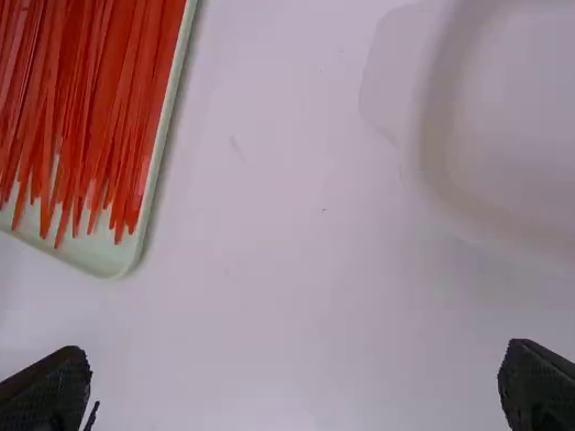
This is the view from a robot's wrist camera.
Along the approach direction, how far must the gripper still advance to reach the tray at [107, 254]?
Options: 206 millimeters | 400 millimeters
206 millimeters
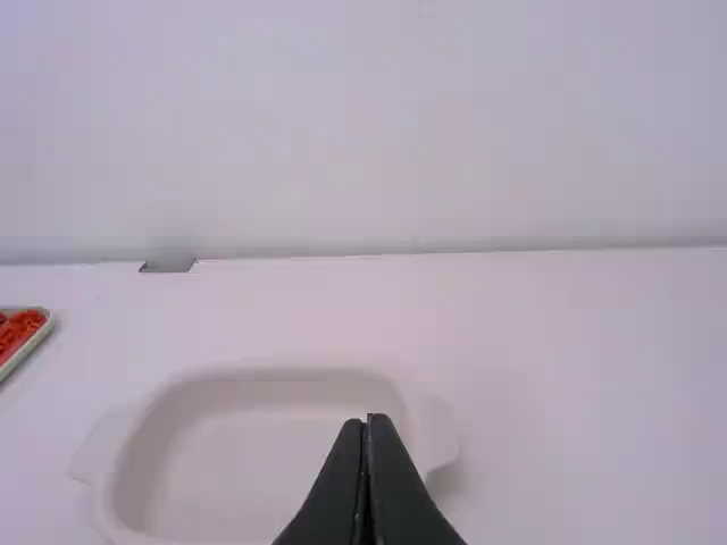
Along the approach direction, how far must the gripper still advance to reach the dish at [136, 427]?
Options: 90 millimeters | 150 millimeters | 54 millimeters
150 millimeters
